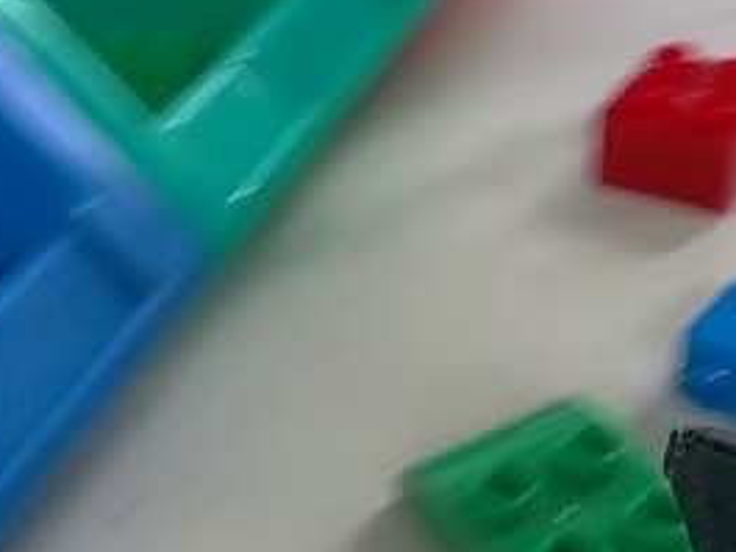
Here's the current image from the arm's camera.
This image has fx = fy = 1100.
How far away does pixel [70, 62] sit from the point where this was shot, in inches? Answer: Approximately 7.9 inches
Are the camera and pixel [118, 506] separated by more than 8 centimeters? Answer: Yes
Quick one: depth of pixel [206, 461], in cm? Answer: Approximately 20.8 centimeters
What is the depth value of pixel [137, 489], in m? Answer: Approximately 0.204 meters
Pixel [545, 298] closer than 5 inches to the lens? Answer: No
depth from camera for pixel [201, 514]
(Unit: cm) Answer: Approximately 19.8 centimeters
